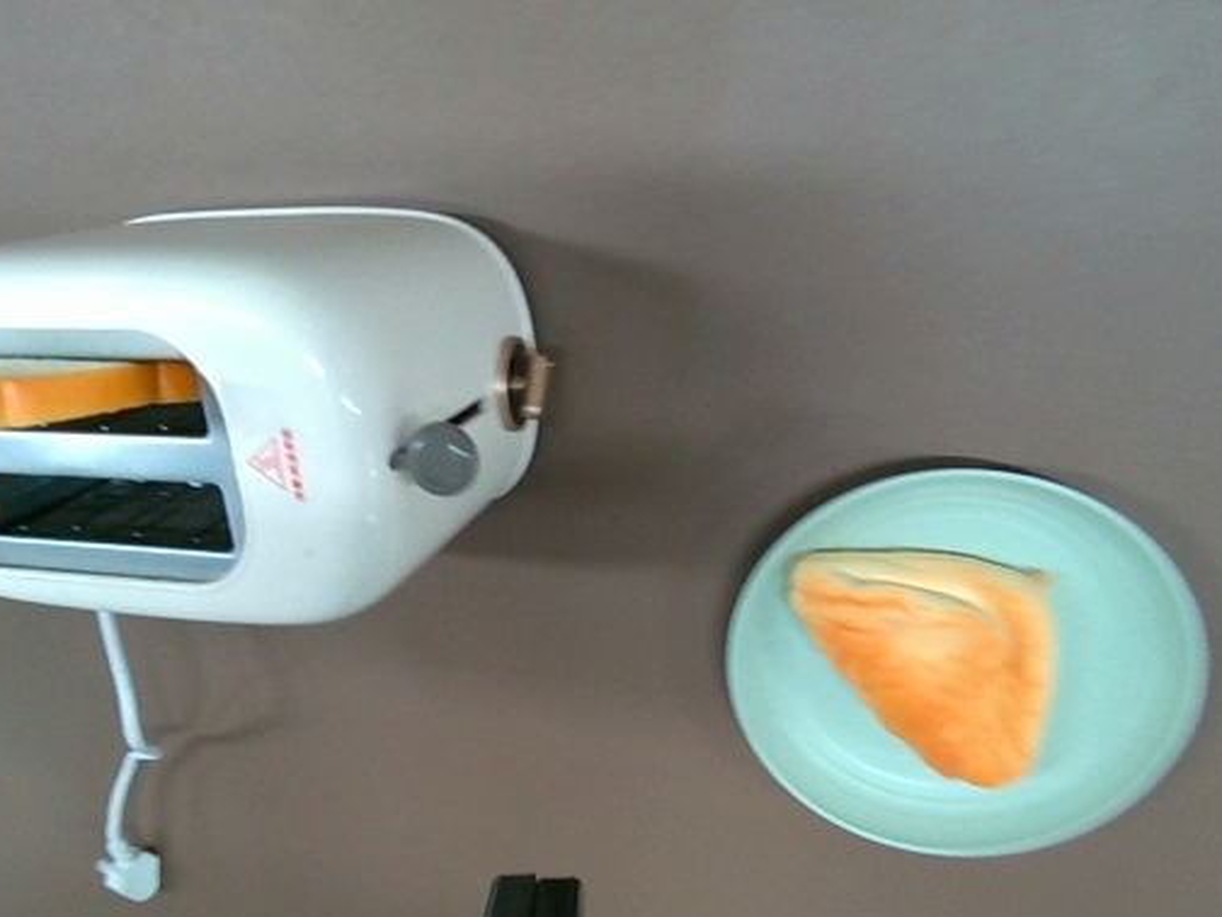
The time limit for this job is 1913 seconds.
Which one is farther, camera-wise: the brown lever seen at <527, 384> or the red triangle sticker seen at <280, 462>?
=> brown lever
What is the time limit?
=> The time limit is 1913 seconds.
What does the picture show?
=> A white toaster with bread in one slot sits on a brownish-grey surface near a light green plate holding a triangular golden pastry.
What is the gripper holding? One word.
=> Nothing
How wide is the triangular orange pastry seen at <939, 656> where the fingers would close on it in millimeters?
=> 103
From where this photo was taken, how far away is the plug seen at <129, 874> in millimeters?
=> 643
Can you estimate how far the triangular orange pastry seen at <939, 656> is from the red triangle sticker seen at <280, 462> in millimeters?
=> 271
